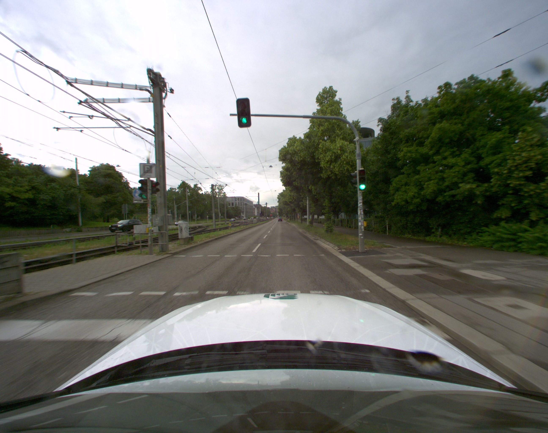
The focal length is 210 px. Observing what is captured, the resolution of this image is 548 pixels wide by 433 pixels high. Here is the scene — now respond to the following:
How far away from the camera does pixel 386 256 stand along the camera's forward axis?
7.09m

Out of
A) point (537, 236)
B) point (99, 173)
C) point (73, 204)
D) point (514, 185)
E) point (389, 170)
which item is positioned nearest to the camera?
point (537, 236)

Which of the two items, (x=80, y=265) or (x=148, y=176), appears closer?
(x=80, y=265)

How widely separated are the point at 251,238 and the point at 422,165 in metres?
11.7

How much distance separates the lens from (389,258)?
6830 mm

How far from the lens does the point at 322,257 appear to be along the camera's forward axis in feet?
25.4

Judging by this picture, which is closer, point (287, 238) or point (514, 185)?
point (514, 185)

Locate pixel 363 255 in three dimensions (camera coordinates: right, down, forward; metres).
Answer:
(3.09, 1.44, 7.35)

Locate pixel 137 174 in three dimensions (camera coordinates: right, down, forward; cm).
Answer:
(-549, -158, 805)

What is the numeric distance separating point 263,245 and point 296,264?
4.89 m

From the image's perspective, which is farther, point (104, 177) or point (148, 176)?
point (104, 177)

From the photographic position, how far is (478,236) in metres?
8.99

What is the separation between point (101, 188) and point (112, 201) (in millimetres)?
4091

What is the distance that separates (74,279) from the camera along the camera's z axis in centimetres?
512

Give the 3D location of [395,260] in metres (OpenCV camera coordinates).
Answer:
(3.68, 1.40, 6.44)

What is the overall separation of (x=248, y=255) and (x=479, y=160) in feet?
37.8

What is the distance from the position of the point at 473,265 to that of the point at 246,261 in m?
6.47

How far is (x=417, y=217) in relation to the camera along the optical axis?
13.3 metres

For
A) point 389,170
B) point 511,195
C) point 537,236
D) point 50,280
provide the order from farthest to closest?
point 389,170 → point 511,195 → point 537,236 → point 50,280

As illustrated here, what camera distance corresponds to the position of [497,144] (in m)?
8.17

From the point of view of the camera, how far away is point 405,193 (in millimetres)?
10555

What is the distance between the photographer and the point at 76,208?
30.8 metres

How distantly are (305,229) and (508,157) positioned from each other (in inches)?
628
